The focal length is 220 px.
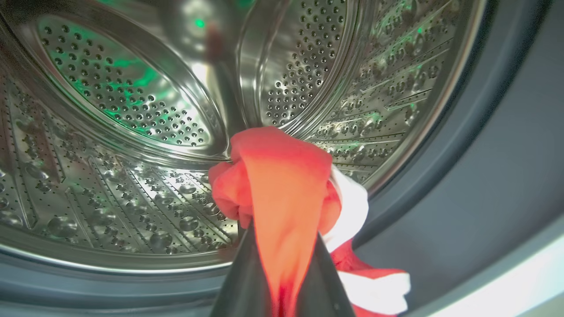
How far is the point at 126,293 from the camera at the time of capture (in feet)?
0.567

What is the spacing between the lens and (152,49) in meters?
0.298

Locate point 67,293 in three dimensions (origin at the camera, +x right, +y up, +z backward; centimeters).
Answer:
(-16.3, -10.8, -15.2)

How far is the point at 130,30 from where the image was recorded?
279 millimetres

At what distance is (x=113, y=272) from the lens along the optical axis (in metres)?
0.184

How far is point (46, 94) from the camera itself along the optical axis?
0.838ft

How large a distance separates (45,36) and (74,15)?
0.138 feet

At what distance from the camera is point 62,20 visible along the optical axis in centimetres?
23.9

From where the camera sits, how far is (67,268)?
0.550 ft

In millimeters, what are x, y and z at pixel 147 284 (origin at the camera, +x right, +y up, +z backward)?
(-119, -119, -187)

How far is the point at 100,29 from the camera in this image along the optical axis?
26.5 cm

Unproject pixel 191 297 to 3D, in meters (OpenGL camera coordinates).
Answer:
(-0.078, -0.126, -0.182)

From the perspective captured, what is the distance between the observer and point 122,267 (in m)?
0.189
